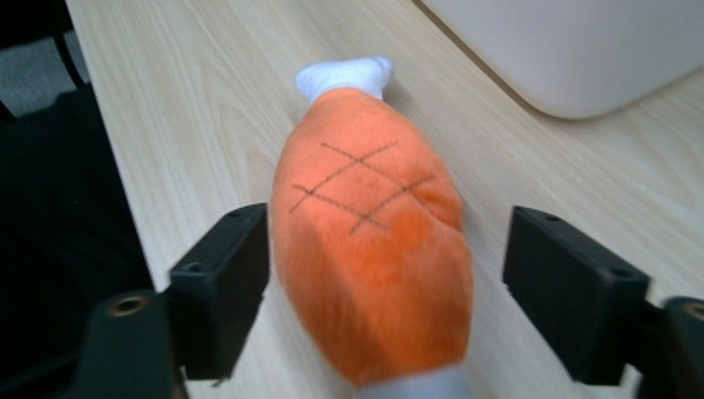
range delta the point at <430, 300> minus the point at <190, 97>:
-11.1 cm
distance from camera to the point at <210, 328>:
6.7 cm
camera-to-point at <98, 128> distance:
31.1 cm
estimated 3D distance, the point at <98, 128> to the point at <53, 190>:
6.2 cm
